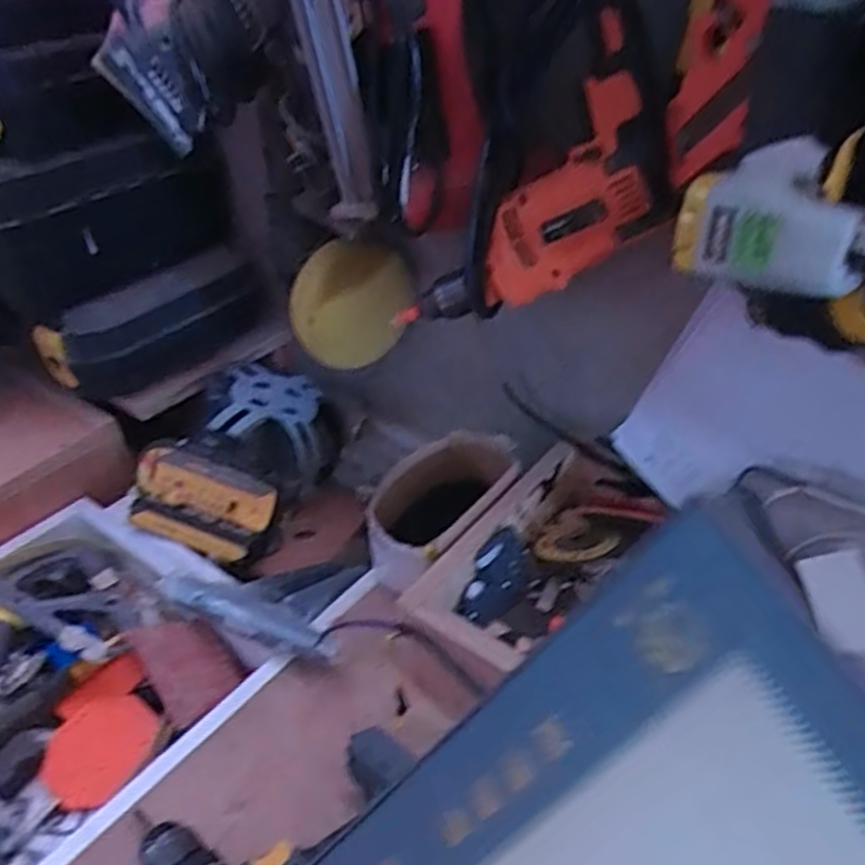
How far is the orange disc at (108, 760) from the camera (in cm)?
73.1
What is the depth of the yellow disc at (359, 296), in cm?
82.1
